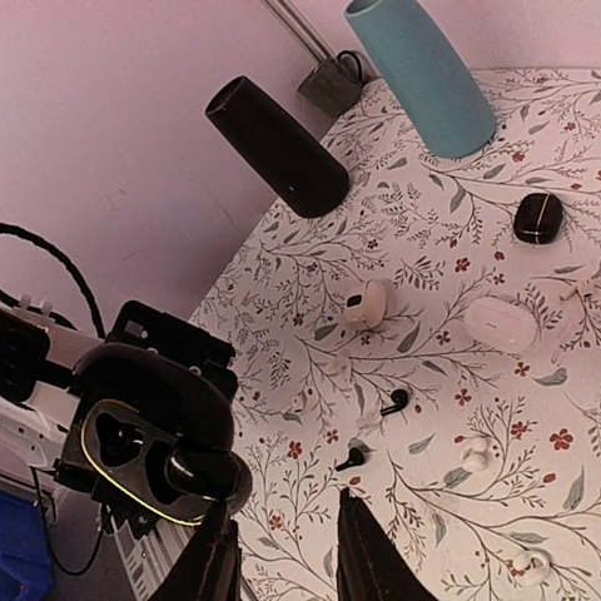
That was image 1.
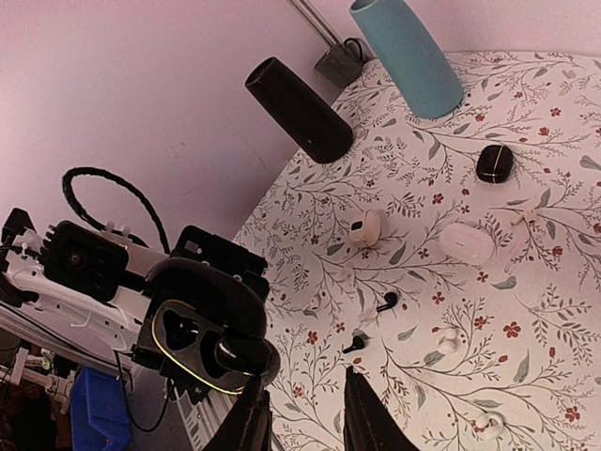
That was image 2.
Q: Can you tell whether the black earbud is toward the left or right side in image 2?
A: Right
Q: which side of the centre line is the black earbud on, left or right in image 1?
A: Right
